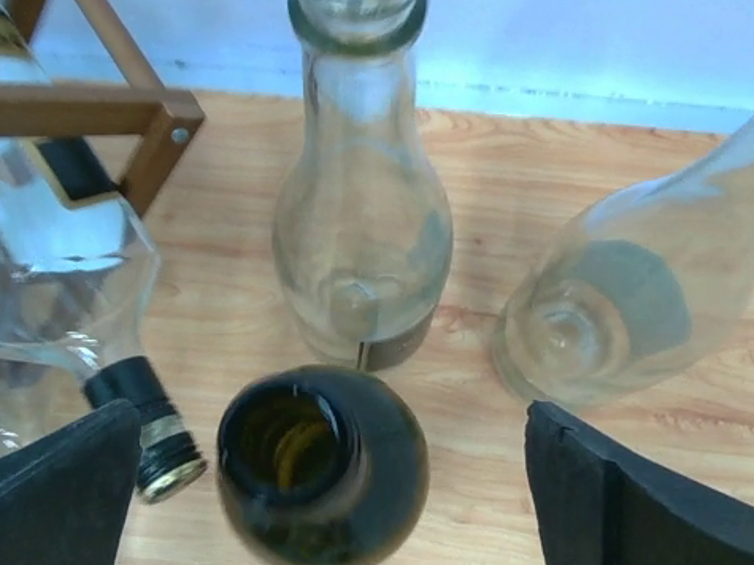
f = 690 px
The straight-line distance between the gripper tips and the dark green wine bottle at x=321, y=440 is 2 centimeters.
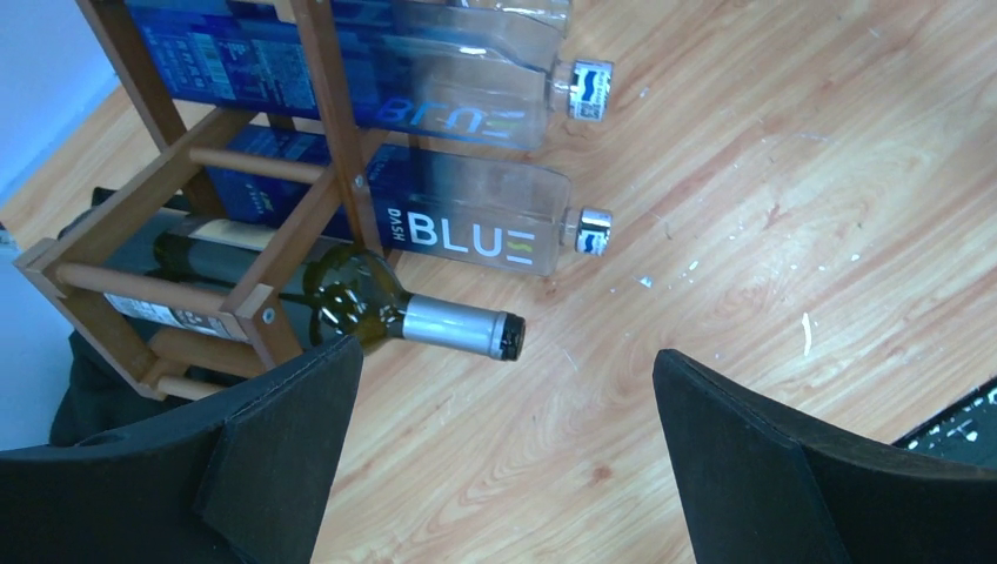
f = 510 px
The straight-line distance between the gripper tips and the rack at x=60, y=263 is 24 centimeters.
